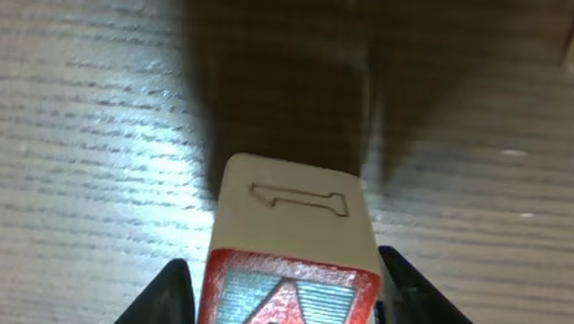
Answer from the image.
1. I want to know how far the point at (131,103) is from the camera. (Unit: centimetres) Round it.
10 centimetres, roughly.
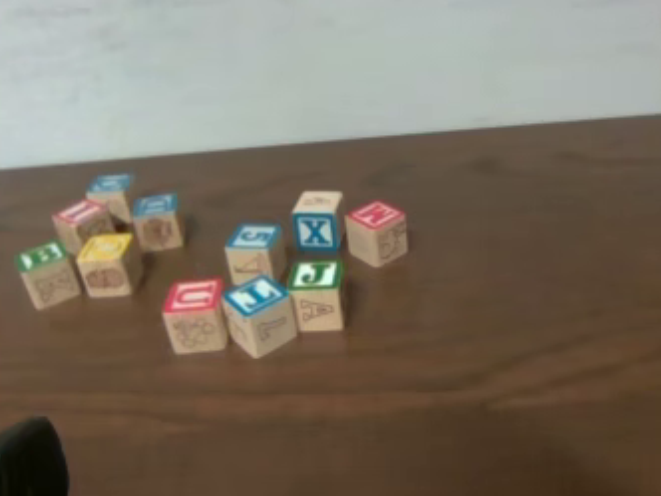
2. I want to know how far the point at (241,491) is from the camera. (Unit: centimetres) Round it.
30 centimetres, roughly.
